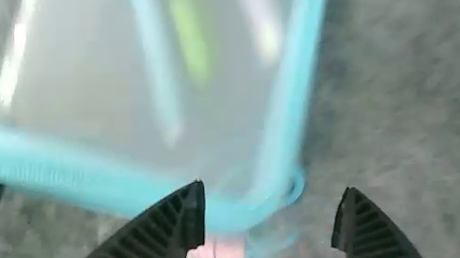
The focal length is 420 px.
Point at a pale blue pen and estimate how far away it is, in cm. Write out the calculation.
Location: (146, 4)
Opposite edges: (137, 26), (163, 20)
Size in the image = √((163 - 137)² + (26 - 20)²) = 27 px
Real size ≈ 1.5 cm
Distance = focal length · real size / size in the image = 420 · 1.5 / 27 = 23.3 cm
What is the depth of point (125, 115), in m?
0.242
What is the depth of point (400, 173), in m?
0.257
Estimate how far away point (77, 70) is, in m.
0.239
